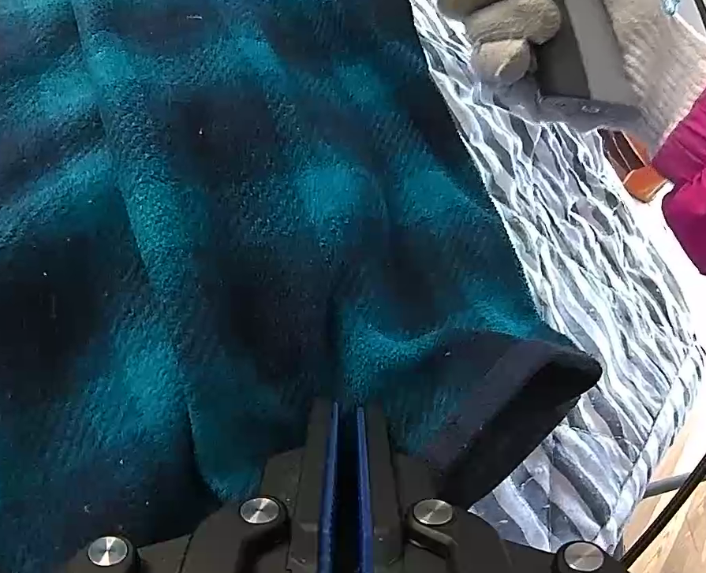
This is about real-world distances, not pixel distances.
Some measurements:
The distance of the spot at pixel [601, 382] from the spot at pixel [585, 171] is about 18 cm.
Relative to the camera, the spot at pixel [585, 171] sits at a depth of 33 cm.
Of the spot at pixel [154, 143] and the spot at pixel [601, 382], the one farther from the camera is the spot at pixel [601, 382].
